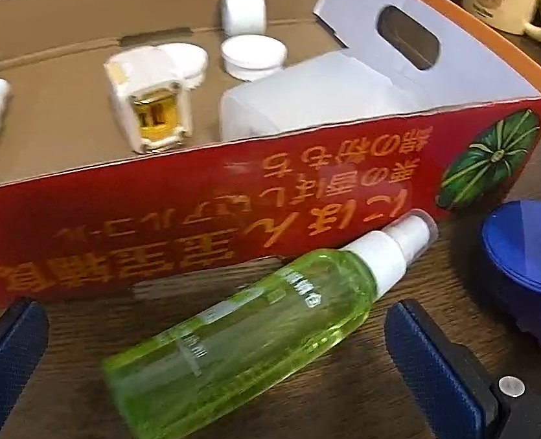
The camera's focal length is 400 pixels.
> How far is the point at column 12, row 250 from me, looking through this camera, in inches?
about 4.1 in
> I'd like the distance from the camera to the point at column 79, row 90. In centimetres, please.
about 23.1 cm
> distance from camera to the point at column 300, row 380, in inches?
about 5.1 in
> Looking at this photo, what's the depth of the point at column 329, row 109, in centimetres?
about 16.5 cm
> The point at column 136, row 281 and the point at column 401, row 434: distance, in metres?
about 0.110 m
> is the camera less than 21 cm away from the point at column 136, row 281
yes
